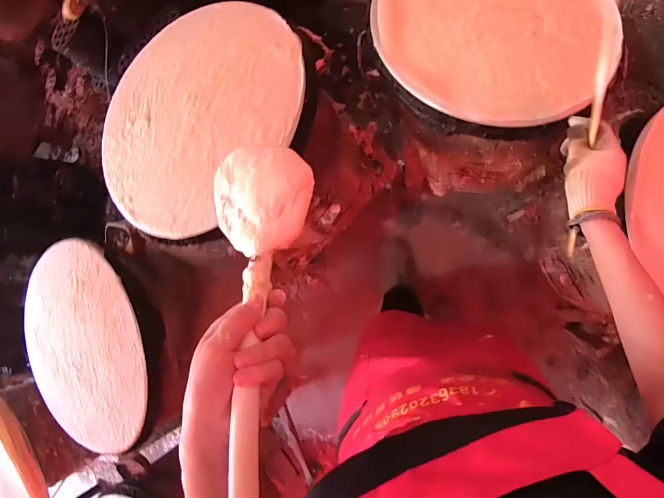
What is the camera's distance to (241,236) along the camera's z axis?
40.2 cm

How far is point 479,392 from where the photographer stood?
0.41m

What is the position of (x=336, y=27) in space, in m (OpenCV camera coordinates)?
(-0.028, -0.828, 1.433)

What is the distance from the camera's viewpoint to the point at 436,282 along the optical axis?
4.251 ft

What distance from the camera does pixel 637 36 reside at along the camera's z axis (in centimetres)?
96.1

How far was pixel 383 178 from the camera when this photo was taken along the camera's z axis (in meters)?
1.03

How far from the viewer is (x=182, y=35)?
605 millimetres

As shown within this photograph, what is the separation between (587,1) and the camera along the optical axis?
0.46m

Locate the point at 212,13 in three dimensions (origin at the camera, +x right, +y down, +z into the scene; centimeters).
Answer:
(-22.2, -37.5, 59.6)

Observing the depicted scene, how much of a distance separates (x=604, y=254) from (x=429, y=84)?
1.027 feet

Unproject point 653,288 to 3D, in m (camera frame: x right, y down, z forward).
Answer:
(0.323, 0.042, 0.333)

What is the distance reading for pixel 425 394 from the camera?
1.421ft

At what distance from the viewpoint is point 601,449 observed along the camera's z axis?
7.79 inches
